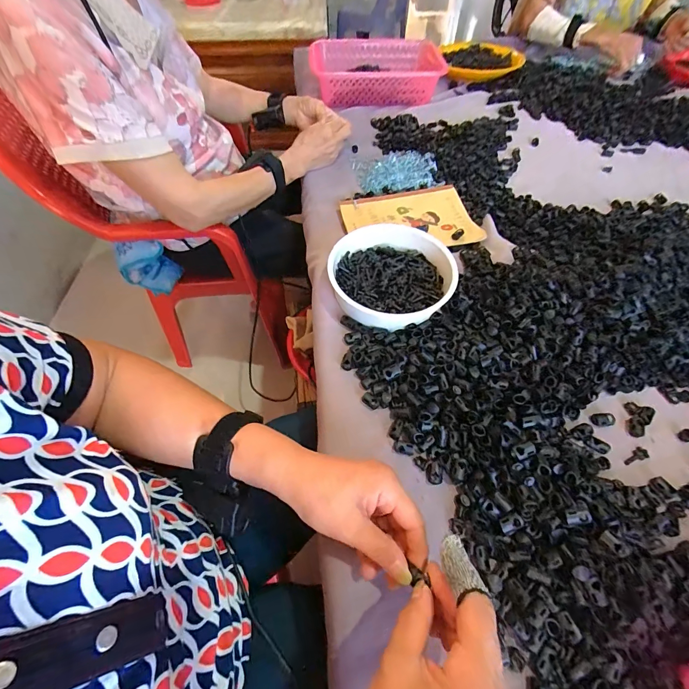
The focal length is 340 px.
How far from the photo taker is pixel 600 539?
11.20 inches

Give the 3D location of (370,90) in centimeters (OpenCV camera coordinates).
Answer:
(5.7, -56.5, 76.2)

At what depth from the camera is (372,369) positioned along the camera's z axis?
40.0cm

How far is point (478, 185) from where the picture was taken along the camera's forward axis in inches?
24.14

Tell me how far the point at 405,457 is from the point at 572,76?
103.9 centimetres

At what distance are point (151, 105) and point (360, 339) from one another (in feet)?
1.558

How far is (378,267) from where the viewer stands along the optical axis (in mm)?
469

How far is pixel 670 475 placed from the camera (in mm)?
345

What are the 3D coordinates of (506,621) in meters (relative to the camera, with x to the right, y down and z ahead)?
(0.132, 0.225, 0.278)

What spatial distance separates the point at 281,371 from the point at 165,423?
0.742 metres

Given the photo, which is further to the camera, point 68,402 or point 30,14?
point 30,14

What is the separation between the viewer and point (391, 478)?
27.2cm

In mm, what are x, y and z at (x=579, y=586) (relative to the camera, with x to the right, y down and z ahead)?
(190, 195, 276)

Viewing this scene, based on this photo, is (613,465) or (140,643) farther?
(613,465)

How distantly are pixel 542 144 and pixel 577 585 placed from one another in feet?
2.638

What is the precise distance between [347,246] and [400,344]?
0.162m

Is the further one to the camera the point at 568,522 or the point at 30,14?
the point at 30,14

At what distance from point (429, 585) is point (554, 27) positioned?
1326 mm

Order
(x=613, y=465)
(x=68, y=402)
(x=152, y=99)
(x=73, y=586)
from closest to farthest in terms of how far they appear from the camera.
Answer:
(x=73, y=586) < (x=68, y=402) < (x=613, y=465) < (x=152, y=99)

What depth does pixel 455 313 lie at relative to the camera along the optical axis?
0.441m

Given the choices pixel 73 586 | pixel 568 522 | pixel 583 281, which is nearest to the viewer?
pixel 73 586

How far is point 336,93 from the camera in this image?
30.09 inches

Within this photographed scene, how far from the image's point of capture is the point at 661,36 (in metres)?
0.959
